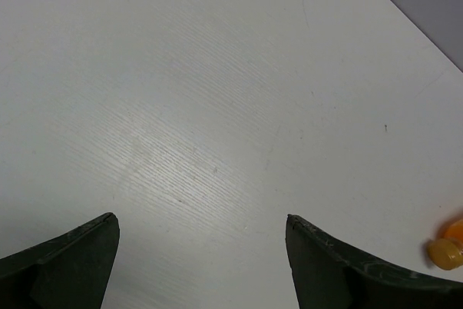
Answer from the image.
whats the distance to the orange bottle from the gripper fingers
(a) 1.654 m
(b) 0.414 m
(c) 0.827 m
(d) 3.307 m
(b)
